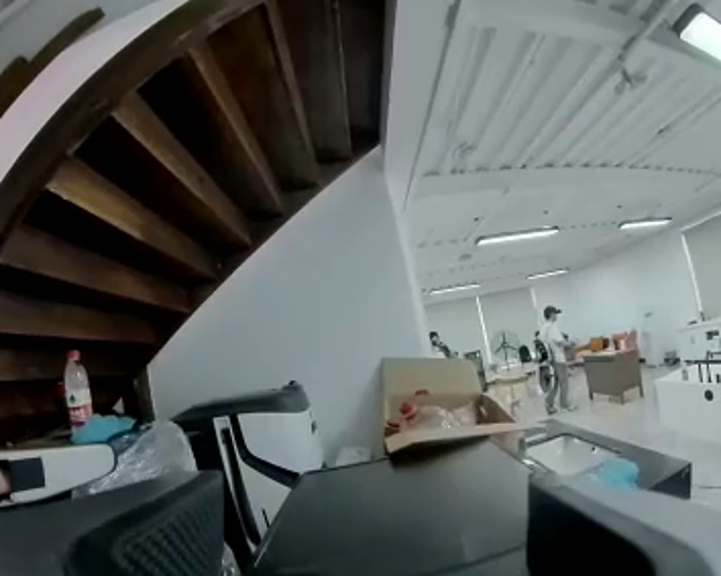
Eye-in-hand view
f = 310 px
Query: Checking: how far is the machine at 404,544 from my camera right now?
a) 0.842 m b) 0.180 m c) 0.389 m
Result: c
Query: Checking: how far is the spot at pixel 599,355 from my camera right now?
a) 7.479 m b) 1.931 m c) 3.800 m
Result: c
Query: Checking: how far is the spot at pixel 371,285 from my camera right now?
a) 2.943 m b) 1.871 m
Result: b
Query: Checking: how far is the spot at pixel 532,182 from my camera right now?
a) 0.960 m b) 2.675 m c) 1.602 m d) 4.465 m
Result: b
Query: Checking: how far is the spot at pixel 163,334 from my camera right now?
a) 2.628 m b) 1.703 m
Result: b
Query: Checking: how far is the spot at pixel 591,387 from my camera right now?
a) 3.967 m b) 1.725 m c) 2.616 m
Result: a
